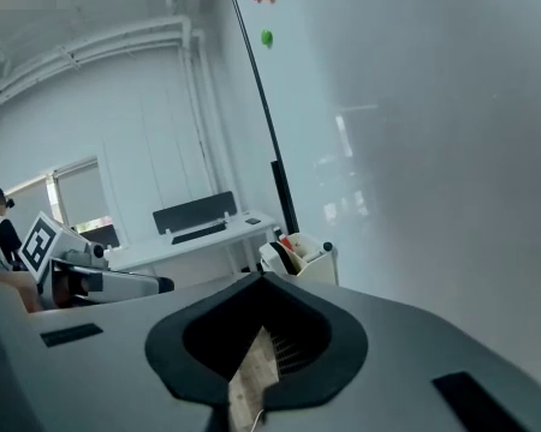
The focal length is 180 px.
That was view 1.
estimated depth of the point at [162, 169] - 1.66 m
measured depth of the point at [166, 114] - 1.56 m
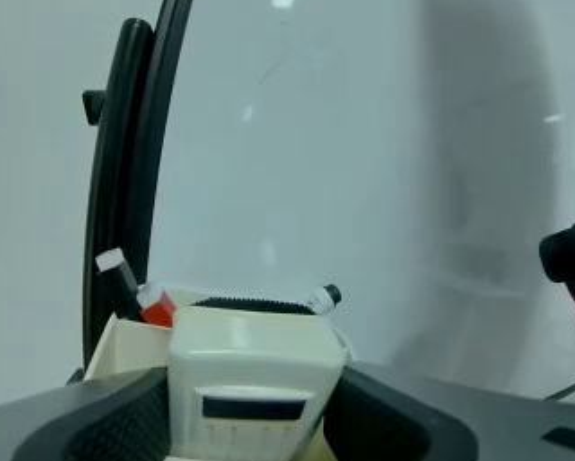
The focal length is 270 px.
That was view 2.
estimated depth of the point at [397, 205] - 0.20 m
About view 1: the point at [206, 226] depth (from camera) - 1.70 m
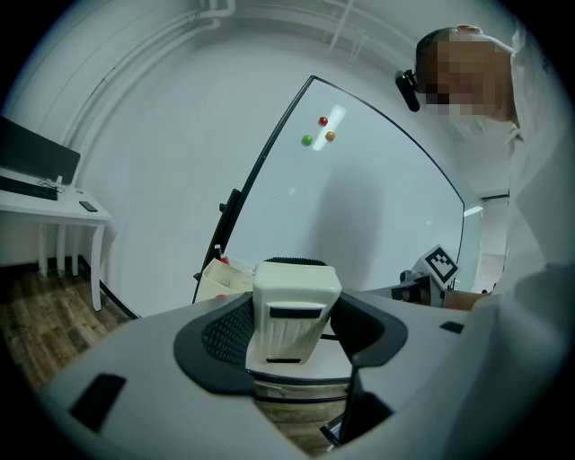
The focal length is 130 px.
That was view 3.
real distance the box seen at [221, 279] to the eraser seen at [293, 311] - 0.26 m
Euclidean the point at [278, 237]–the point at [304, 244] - 0.07 m
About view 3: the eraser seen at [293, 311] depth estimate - 0.07 m
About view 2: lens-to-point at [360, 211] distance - 0.19 m
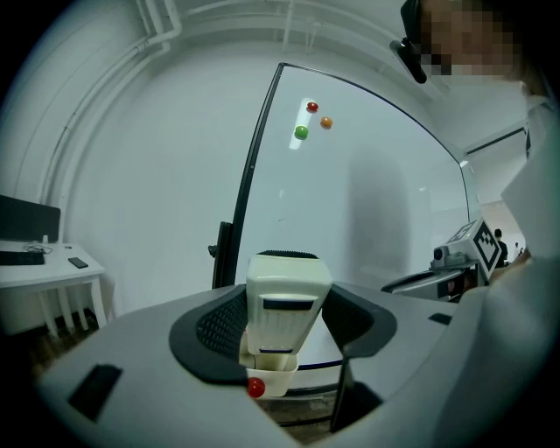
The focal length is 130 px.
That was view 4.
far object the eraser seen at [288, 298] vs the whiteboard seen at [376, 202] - the whiteboard
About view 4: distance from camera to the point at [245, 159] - 0.25 m
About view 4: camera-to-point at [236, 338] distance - 0.07 m
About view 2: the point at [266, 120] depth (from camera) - 0.17 m
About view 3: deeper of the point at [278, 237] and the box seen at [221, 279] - the point at [278, 237]
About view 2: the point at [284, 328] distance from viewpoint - 0.08 m
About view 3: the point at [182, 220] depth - 0.32 m
